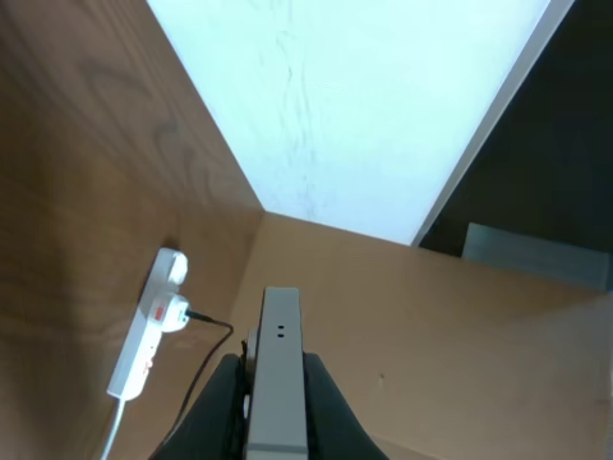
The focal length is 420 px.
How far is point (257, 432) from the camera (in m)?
0.065
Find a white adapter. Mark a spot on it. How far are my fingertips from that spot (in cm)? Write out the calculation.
Where the fingertips would meet: at (264, 377), depth: about 9.5 cm
White adapter: at (161, 317), depth: about 54.5 cm
Forward = object depth - fingertip depth = 54.5 - 9.5 = 45.0 cm
Right of the fingertips: about -13.9 cm
Down from the fingertips: about 8.0 cm
Distance = sqrt(forward^2 + right^2 + down^2) = sqrt(45.0^2 + (-13.9)^2 + 8.0^2) = 47.8 cm
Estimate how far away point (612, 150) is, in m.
0.601
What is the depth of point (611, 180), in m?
0.663
